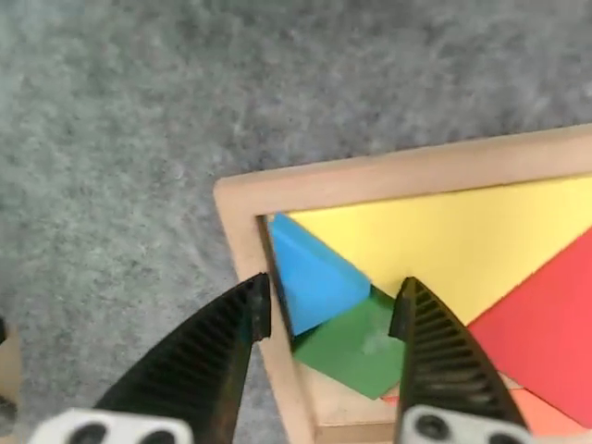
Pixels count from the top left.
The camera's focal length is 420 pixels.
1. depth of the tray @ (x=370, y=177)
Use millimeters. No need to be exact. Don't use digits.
One hundred nineteen millimetres.
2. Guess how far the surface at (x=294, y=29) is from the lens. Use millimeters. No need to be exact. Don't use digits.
One hundred seven millimetres.
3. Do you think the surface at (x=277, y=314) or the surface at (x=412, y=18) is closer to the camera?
The surface at (x=412, y=18).
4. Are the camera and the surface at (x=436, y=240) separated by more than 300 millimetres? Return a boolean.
False
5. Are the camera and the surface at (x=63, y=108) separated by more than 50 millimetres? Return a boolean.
True
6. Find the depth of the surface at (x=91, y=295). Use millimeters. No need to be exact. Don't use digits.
One hundred forty-seven millimetres.
